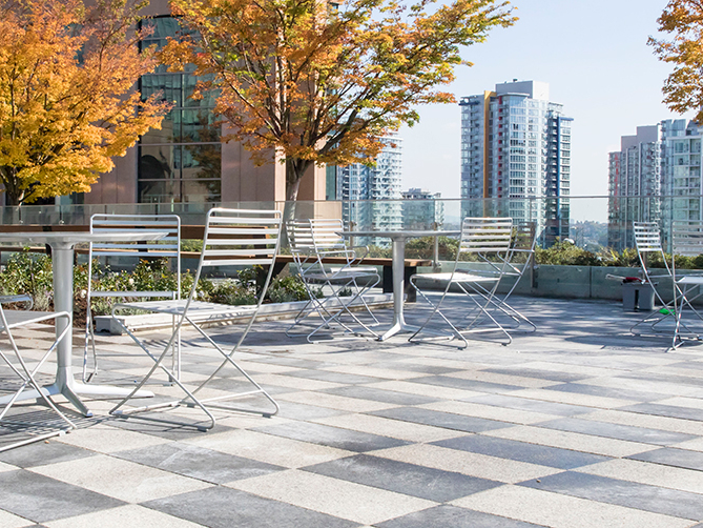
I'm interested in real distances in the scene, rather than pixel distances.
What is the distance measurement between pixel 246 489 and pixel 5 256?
11.9 m

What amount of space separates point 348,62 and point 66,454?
1357 centimetres

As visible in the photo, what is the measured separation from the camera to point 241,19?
14.8 meters

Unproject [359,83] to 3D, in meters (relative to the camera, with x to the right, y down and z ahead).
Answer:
(0.15, -3.39, 16.35)

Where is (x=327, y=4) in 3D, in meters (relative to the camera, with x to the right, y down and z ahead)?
(-0.45, -4.78, 15.98)

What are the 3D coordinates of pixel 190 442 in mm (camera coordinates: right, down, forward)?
(-760, 843, 4052)

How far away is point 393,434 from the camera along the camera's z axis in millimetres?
4254

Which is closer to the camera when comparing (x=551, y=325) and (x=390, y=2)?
(x=551, y=325)

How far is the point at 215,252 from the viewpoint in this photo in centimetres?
448

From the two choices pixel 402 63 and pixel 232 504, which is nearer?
pixel 232 504

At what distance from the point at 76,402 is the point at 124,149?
1885 centimetres

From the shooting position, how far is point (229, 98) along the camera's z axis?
17.7m

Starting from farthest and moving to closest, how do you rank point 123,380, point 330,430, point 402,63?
point 402,63
point 123,380
point 330,430

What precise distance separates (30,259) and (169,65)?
20.4 feet

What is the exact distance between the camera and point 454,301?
42.4 ft

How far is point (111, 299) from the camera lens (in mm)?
9291

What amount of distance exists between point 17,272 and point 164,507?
27.6 feet

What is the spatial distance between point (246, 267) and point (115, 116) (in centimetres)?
1061

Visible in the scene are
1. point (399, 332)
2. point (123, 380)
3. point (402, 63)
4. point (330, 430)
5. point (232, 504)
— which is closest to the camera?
point (232, 504)

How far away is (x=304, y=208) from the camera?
15714 millimetres

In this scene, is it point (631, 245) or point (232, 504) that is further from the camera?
point (631, 245)

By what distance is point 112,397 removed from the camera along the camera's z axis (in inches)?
191

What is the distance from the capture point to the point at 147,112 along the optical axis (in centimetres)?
2241
